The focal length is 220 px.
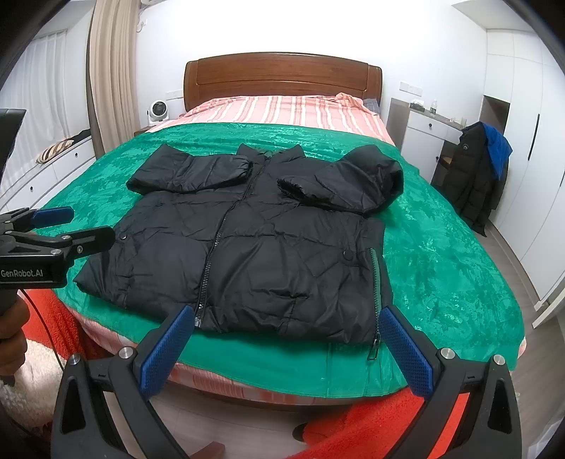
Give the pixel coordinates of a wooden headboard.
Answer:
[283,76]

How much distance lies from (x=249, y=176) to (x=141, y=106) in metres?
2.162

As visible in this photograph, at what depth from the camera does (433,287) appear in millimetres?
283

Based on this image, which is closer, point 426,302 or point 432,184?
point 426,302

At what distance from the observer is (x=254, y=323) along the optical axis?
0.712 feet

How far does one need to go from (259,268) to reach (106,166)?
84.3 centimetres

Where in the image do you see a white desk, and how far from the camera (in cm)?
[424, 131], 125.3 cm

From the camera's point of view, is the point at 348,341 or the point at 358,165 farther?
the point at 358,165

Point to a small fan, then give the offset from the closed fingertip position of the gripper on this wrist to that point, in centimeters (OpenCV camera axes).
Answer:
(156, 111), offset (-120.5, -125.9, 138.3)

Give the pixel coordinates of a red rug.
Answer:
(371, 424)

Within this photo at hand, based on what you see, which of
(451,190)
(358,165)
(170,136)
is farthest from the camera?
(451,190)

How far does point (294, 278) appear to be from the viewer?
9.55 inches

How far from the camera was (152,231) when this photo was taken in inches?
11.71

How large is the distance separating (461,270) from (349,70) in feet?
5.741

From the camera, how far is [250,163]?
460 millimetres

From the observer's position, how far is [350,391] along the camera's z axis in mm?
193

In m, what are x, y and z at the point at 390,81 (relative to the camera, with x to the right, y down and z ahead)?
(0.903, -1.394, 1.341)

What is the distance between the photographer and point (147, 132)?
109.3 cm

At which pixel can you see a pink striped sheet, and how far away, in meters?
[283,109], 1.291 meters

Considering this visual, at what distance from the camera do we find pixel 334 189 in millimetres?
371

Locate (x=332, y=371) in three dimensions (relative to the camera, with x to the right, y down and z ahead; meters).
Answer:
(0.052, 0.144, 0.209)

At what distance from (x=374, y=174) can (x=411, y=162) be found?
1.449m
